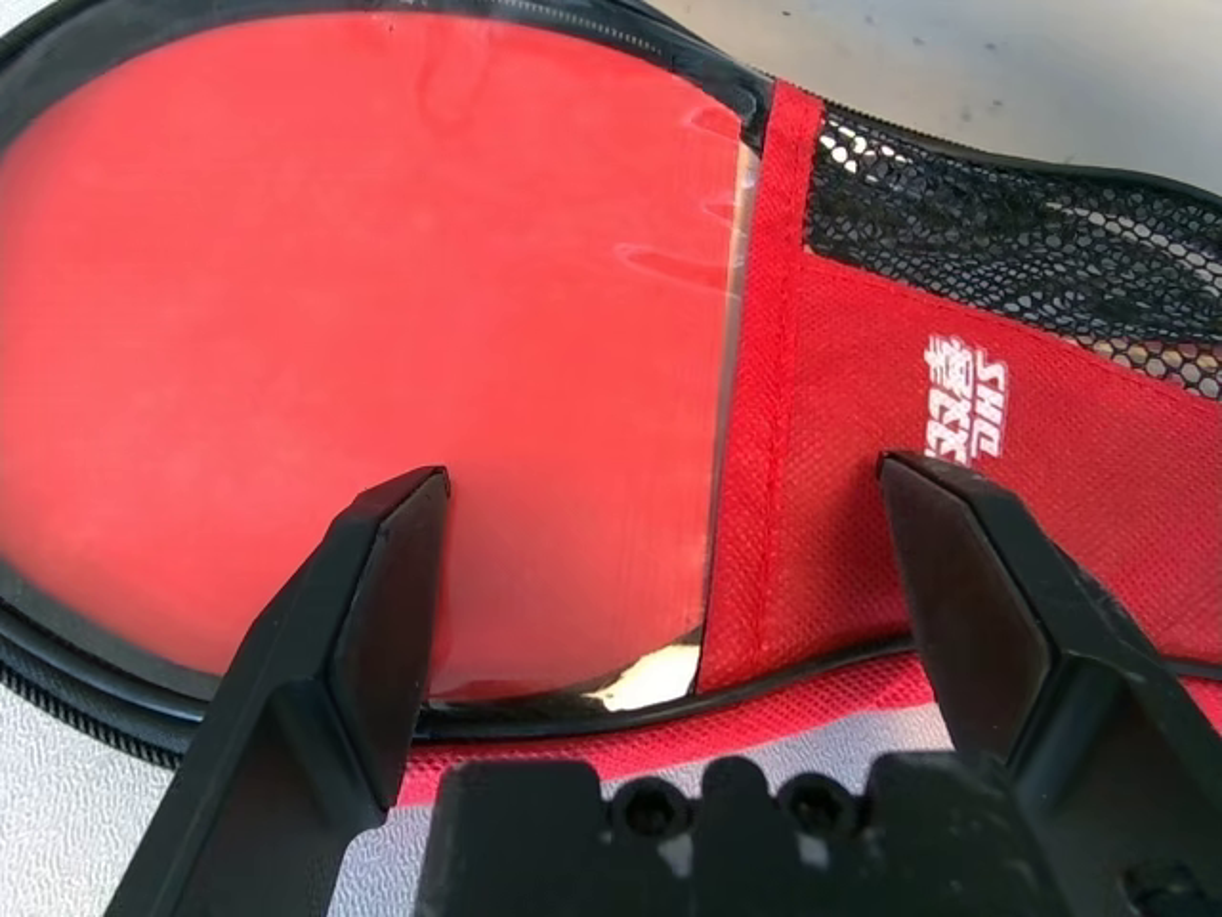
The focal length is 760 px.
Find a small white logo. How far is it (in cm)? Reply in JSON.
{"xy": [969, 386], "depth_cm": 13.3}
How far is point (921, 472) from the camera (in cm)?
10.7
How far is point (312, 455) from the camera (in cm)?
12.8
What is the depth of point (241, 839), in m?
0.065
